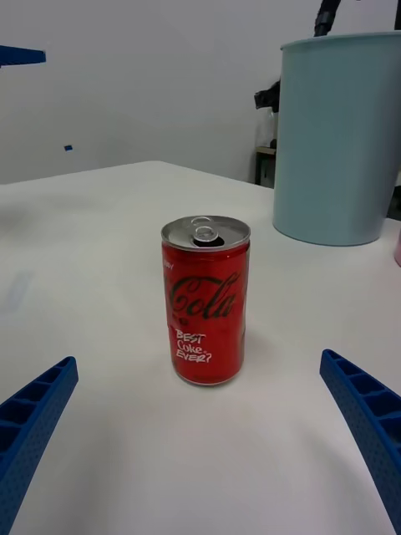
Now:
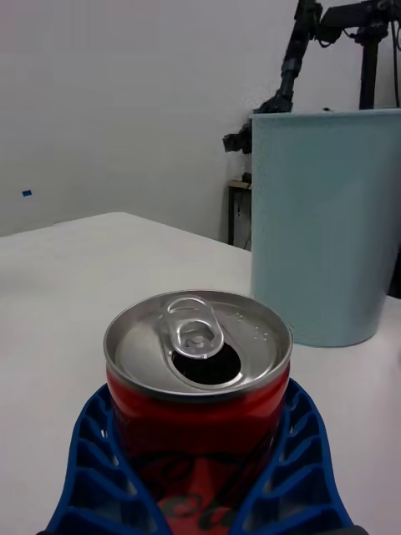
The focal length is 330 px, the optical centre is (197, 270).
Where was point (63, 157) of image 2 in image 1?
[102, 114]
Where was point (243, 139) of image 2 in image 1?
[273, 95]
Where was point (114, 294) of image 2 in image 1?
[157, 211]
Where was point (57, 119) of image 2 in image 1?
[98, 76]
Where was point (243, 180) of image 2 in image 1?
[271, 147]
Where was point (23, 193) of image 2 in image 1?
[65, 148]
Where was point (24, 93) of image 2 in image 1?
[69, 49]
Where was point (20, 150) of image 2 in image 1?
[64, 105]
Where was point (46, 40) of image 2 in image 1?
out of view
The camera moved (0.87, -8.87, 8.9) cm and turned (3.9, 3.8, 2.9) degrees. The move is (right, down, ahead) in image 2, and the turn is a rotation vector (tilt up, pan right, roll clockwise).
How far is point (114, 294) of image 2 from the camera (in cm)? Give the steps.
Same point in image 1: (157, 211)
Lens distortion: small
Corrected for the turn = (157, 211) rotated by (-3.9, -3.8, -2.9) degrees = (133, 236)
Parallax in y = 236 - 294 = -58 px
Pixels from centre = 236 - 270 = -34 px
Depth = (focal length · move down - pixels from centre · move ahead) / parallax = (330 · (-8.87) - (-34) · 8.9) / (-58) = (-2927.1 - (-302.6)) / (-58) = -2624.5 / (-58) = 45.2 cm
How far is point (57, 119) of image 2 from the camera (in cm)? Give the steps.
Same point in image 1: (98, 76)
Lens distortion: small
Corrected for the turn = (98, 76) rotated by (-3.9, -3.8, -2.9) degrees = (69, 107)
Parallax in x = 69 - 57 = 12 px
Pixels from centre = 69 - 197 = -128 px
Depth = (focal length · move right - pixels from centre · move ahead) / parallax = (330 · 0.87 - (-128) · 8.9) / 12 = (287.1 - (-1139.2)) / 12 = 1426.3 / 12 = 118.9 cm
